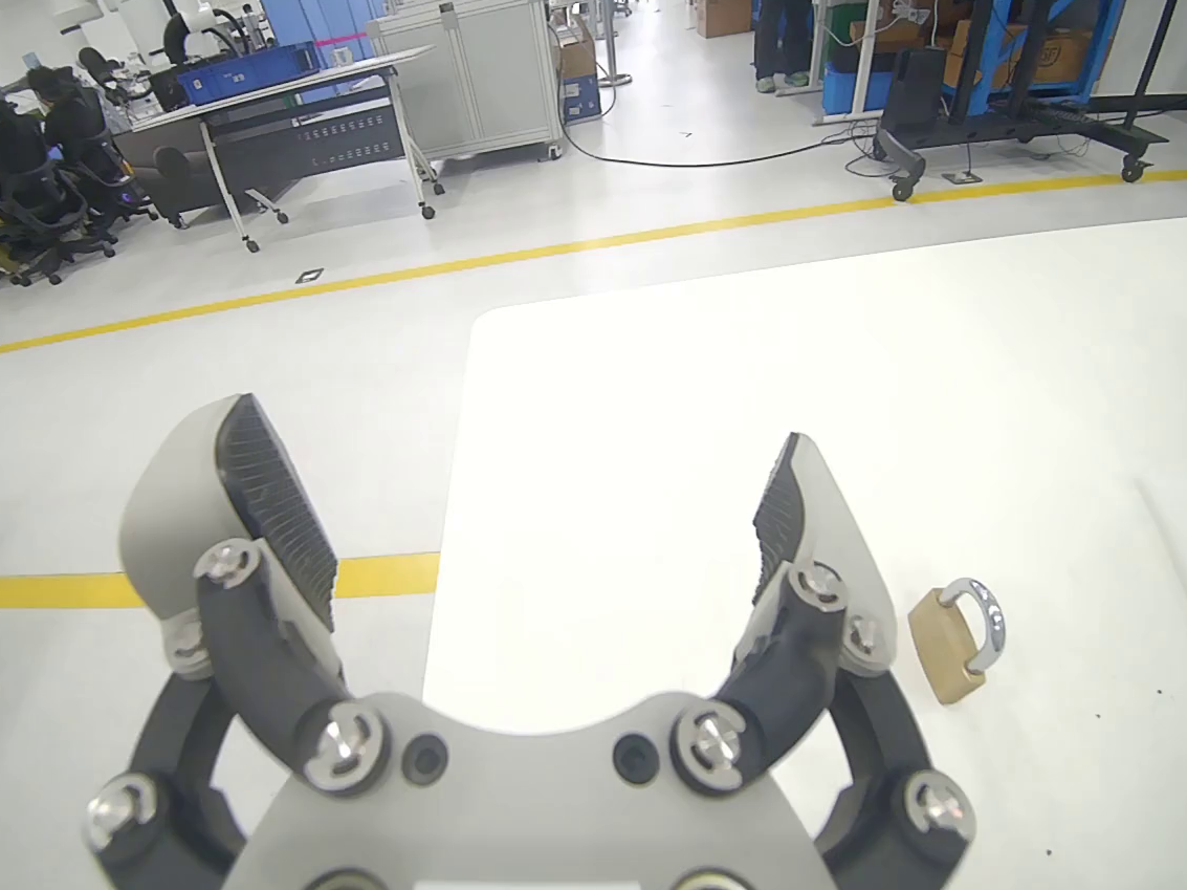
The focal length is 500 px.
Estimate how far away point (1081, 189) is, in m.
1.826
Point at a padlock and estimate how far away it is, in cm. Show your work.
Position in the image: (951, 656)
Opposite edges: (941, 589), (981, 685)
Apparent size = √((981 − 941)² + (685 − 589)²) = 104 px
Physical size ≈ 4.3 cm
Depth = focal length × physical size ÷ apparent size = 500 × 4.3 ÷ 104 = 20.7 cm
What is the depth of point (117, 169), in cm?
365.1
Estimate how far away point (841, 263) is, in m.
0.486
